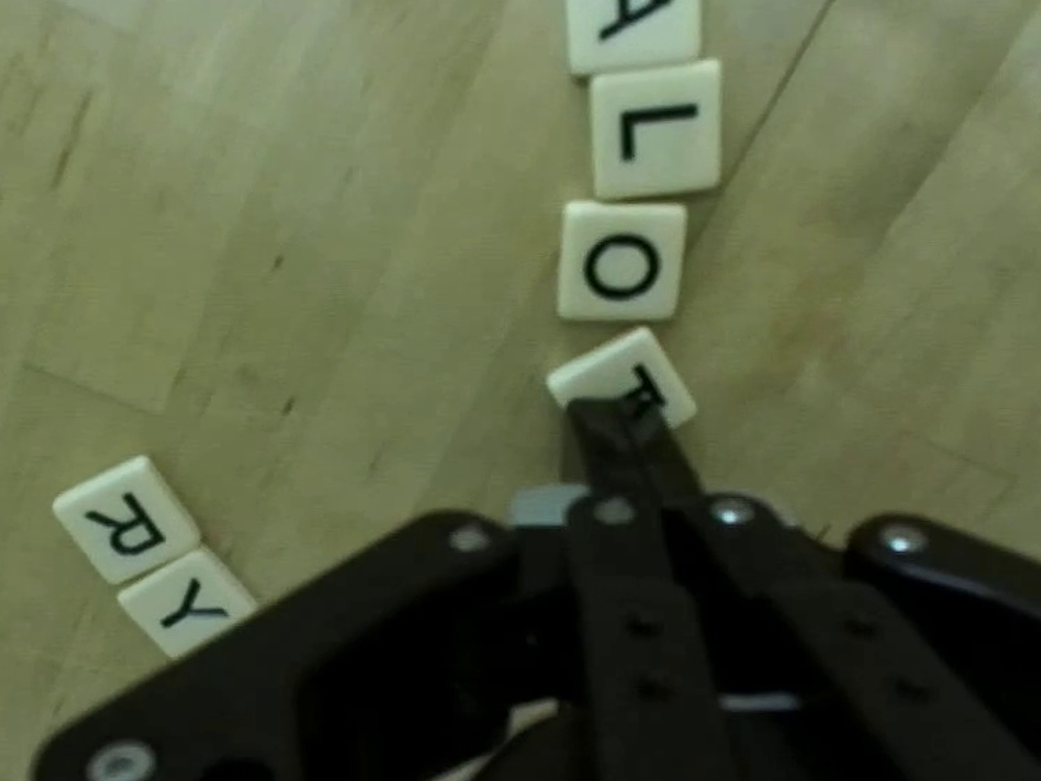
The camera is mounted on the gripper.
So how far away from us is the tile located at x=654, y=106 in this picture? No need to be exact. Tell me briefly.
Somewhere near 15 centimeters.
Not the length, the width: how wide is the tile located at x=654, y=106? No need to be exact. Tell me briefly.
Approximately 2 centimeters.
